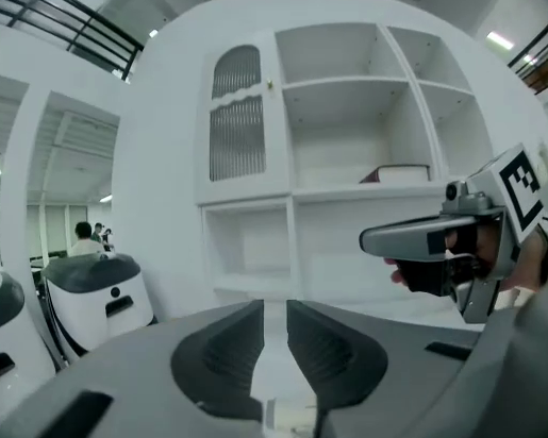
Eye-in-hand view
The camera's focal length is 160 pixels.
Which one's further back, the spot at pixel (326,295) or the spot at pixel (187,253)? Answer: spot at pixel (187,253)
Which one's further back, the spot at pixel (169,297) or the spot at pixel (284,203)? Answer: spot at pixel (169,297)
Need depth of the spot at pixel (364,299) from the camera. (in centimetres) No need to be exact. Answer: 58
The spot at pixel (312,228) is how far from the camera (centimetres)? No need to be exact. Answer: 65
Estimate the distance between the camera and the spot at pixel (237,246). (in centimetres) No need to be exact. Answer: 66
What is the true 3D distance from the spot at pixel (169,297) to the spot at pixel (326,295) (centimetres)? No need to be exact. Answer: 91
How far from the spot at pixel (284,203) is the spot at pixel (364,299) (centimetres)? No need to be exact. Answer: 54
